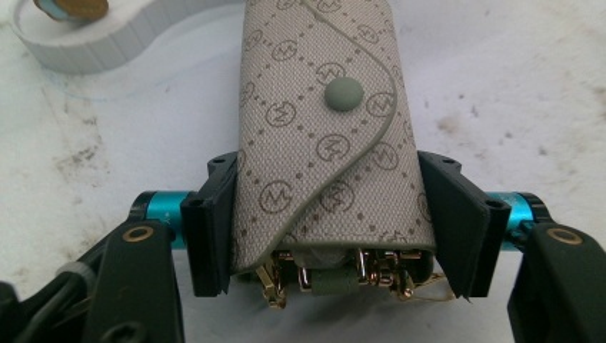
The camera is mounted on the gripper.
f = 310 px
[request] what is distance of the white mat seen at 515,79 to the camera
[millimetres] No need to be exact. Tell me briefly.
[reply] Estimated at 141 millimetres.
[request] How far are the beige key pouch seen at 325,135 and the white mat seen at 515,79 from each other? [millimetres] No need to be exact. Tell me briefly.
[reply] Around 118 millimetres.
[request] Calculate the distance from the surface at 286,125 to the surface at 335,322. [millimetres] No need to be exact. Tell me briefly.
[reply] Approximately 62 millimetres.
